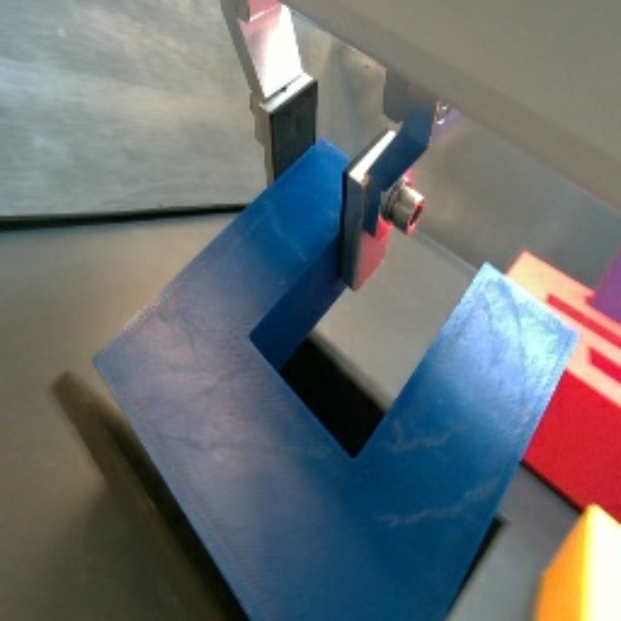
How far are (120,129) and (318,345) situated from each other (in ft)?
0.74

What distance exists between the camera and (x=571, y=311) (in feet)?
1.02

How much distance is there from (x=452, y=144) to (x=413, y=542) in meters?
0.48

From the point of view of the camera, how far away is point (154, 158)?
0.30 metres

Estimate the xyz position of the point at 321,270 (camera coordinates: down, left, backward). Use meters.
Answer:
(-0.015, -0.009, -0.186)

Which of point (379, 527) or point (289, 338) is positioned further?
point (289, 338)

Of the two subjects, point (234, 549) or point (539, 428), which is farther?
point (539, 428)

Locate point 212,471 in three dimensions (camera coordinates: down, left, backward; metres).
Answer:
(0.044, 0.033, -0.137)

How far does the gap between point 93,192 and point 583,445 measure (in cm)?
32.5

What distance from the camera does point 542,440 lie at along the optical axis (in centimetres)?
22.0

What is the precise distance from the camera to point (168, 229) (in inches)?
11.51

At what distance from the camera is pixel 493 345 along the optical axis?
0.16 metres

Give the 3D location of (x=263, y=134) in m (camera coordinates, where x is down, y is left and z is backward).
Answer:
(-0.068, 0.021, -0.195)

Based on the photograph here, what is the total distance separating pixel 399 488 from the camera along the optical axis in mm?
132

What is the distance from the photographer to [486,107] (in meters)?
0.08

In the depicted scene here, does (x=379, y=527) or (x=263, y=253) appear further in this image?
(x=263, y=253)

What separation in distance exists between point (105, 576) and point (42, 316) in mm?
112

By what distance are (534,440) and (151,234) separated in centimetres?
27.5

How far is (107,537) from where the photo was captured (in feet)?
0.41

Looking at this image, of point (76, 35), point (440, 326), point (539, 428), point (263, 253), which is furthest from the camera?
point (440, 326)

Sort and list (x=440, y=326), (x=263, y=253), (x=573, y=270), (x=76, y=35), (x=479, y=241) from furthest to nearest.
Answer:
(x=479, y=241) → (x=573, y=270) → (x=440, y=326) → (x=76, y=35) → (x=263, y=253)

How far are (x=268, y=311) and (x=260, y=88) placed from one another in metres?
0.08

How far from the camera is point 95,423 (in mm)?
112
